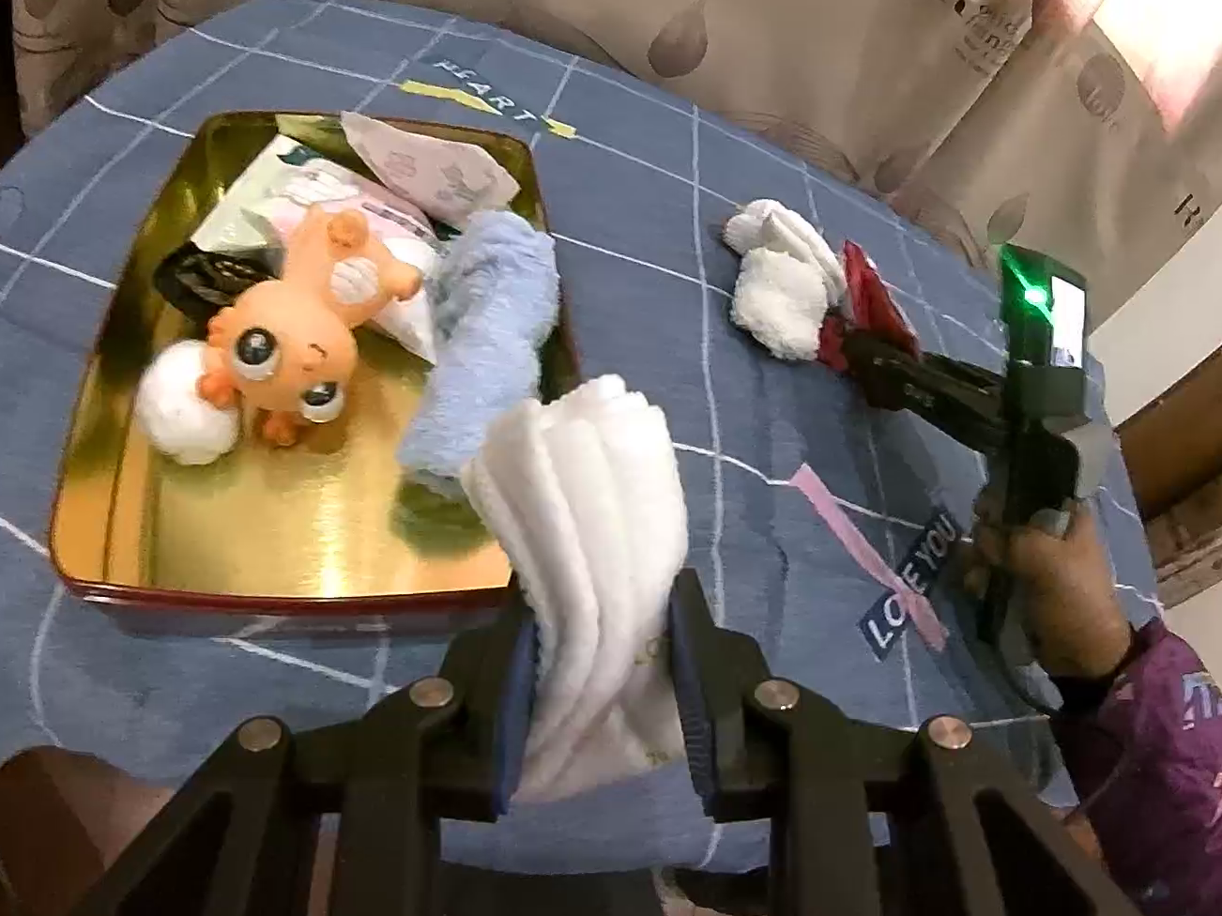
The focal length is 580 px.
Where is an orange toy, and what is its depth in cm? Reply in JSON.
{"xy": [281, 350], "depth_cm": 16.4}
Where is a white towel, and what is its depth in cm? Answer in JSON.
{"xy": [572, 481], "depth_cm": 11.6}
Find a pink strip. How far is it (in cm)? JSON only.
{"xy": [801, 481], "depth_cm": 28.5}
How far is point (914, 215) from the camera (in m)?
0.571
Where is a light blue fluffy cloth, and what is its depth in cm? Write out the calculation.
Position in the image: (495, 286)
Endpoints: (435, 343), (539, 368)
Span in the image = sqrt((539 - 435)^2 + (368 - 343)^2) = 107 px
Physical span: about 3.8 cm
Distance = focal length * physical span / span in the image = 580 * 3.8 / 107 = 20.6 cm
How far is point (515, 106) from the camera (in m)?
0.382
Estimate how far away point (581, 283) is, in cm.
30.4
